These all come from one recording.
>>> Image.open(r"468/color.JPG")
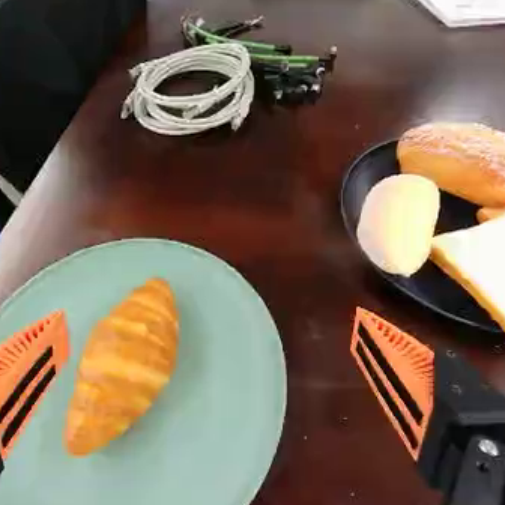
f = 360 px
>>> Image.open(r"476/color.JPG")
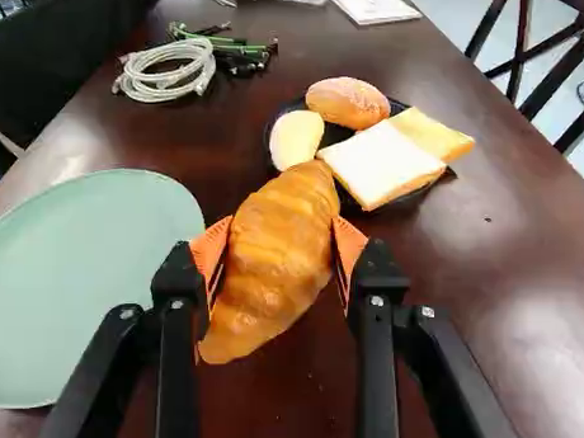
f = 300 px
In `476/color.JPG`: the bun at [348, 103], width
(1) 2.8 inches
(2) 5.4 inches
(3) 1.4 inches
1
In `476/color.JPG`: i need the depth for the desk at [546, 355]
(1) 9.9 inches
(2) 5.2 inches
1
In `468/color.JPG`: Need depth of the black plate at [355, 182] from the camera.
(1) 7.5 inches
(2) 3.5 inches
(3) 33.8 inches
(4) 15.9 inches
4
